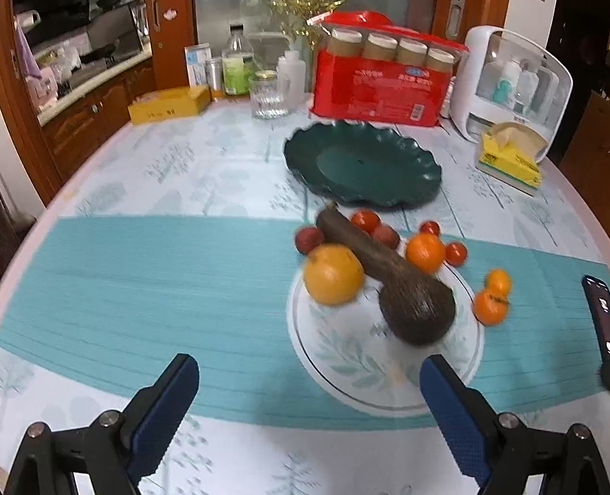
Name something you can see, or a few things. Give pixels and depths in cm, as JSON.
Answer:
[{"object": "long brown root", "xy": [365, 245], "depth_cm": 28.4}, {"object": "dark avocado", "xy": [418, 310], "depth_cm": 21.8}, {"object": "scalloped dark green plate", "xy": [363, 164], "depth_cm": 43.5}, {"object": "round counter", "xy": [115, 251], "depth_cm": 30.9}, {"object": "white leaf-printed circle", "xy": [355, 375], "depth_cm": 22.6}, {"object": "yellow-orange citrus", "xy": [333, 274], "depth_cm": 24.5}]

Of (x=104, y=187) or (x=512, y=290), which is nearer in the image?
(x=512, y=290)

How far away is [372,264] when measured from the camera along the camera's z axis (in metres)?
0.280

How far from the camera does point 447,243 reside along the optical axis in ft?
1.037

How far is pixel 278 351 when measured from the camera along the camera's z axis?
23.9cm

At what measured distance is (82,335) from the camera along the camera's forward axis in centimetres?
23.0

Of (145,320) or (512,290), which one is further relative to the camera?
(512,290)

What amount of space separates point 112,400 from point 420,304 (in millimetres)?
279

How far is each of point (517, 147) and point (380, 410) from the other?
1.739 ft

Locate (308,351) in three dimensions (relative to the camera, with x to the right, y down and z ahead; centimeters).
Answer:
(0.3, 8.8, 24.0)

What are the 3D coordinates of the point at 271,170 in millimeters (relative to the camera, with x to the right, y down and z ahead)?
(-49, -114, 421)

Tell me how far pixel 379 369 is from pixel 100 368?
25.9 centimetres

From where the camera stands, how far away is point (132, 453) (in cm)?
5.3

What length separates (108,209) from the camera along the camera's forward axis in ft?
1.185

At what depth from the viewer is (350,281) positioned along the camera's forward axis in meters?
0.248

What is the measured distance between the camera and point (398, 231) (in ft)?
1.136

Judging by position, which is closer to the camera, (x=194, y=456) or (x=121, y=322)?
(x=194, y=456)

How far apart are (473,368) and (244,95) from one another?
68.7 cm
